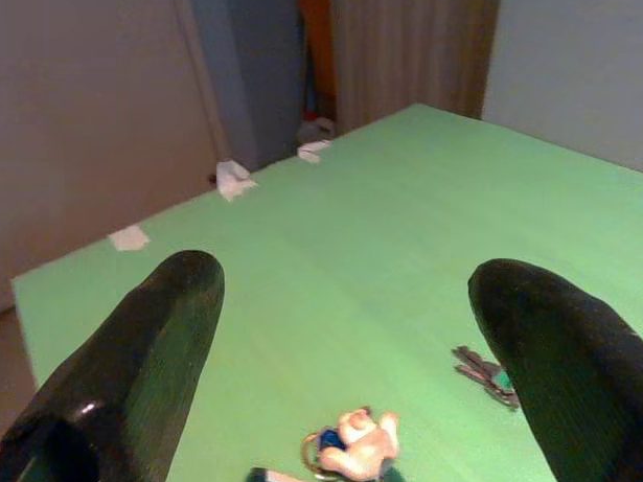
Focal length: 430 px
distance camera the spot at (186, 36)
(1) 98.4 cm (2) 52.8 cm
1
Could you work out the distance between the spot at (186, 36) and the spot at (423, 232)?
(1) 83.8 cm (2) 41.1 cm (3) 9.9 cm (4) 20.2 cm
1
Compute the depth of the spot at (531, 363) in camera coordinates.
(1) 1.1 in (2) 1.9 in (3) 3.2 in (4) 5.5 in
3
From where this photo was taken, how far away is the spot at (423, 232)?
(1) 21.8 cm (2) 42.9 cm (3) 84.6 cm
2
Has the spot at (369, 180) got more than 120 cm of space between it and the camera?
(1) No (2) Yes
1
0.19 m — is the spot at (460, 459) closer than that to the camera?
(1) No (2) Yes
1
